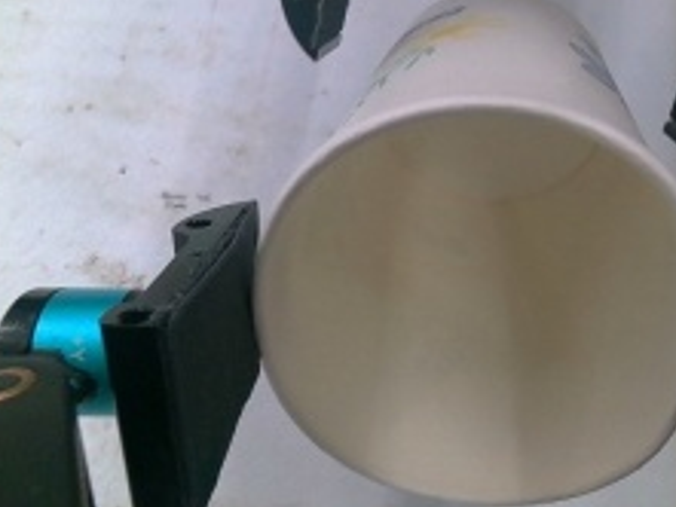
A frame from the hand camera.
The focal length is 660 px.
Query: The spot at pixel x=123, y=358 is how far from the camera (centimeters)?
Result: Its depth is about 7.5 cm.
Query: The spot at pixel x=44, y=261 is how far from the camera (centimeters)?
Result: Its depth is about 21.8 cm.
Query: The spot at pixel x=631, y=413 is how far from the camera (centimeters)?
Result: Its depth is about 9.1 cm.
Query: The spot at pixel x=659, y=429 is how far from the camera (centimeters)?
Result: Its depth is about 8.9 cm.
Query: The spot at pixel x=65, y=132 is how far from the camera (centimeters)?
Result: Its depth is about 23.0 cm.
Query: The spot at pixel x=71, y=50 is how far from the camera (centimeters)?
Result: Its depth is about 23.9 cm.
